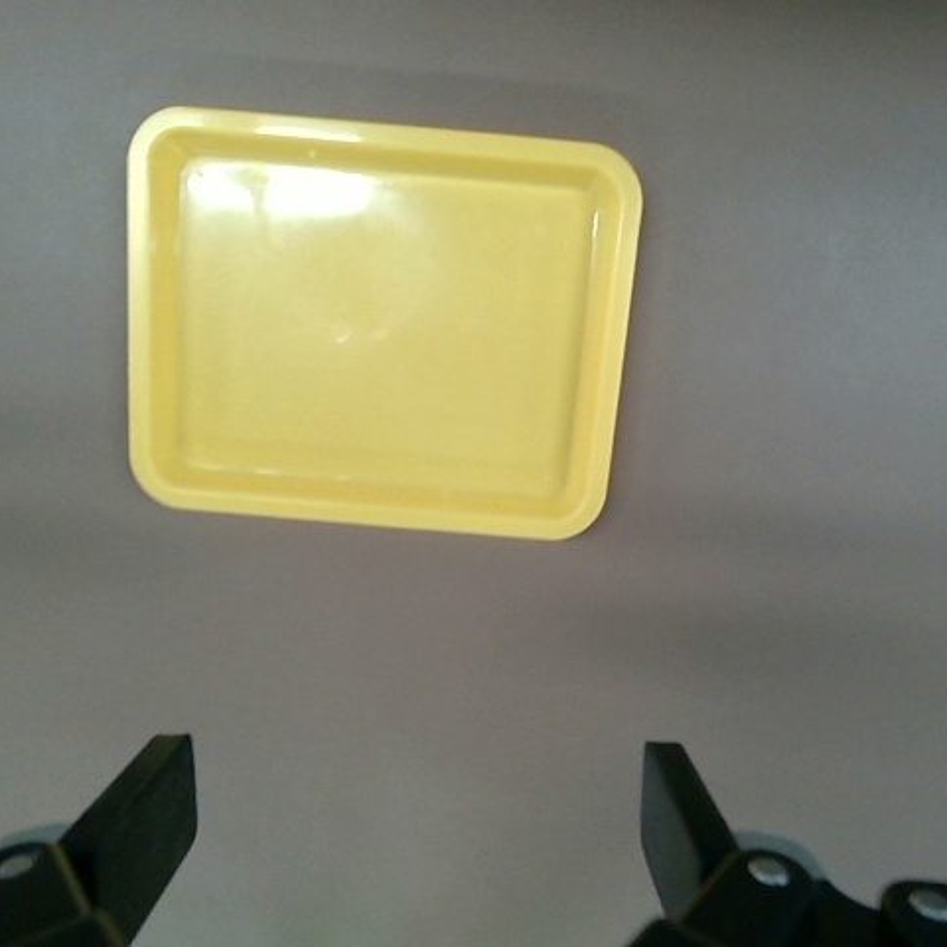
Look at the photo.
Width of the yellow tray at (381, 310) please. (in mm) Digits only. 334
